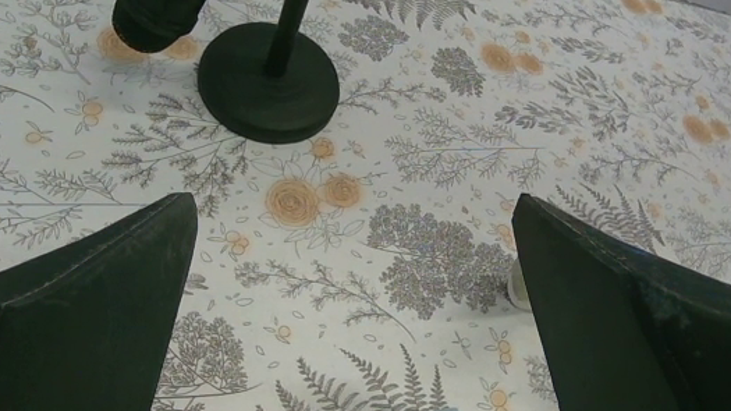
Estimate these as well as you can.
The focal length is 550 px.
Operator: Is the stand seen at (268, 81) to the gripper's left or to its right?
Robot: left
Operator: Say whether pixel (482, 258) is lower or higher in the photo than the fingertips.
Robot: lower
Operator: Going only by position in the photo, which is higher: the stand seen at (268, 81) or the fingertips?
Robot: the stand seen at (268, 81)
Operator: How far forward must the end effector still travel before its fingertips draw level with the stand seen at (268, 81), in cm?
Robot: 22.8 cm
